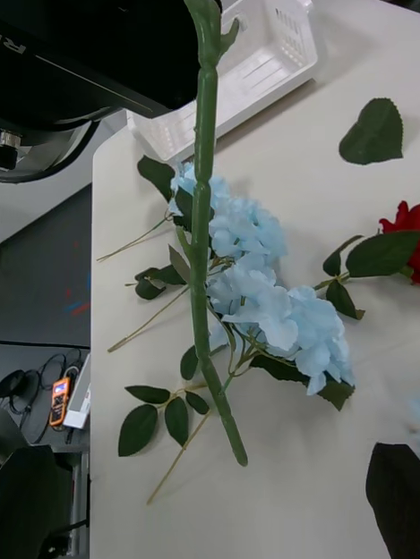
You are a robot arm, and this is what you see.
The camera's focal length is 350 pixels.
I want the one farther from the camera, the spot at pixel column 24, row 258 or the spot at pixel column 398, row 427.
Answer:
spot at pixel column 24, row 258
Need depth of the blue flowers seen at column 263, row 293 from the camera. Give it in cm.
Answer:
29.6
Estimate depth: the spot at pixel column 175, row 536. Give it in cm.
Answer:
34.8
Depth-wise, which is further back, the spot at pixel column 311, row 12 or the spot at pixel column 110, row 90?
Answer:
spot at pixel column 311, row 12
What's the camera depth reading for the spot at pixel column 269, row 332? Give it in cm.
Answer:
27.5
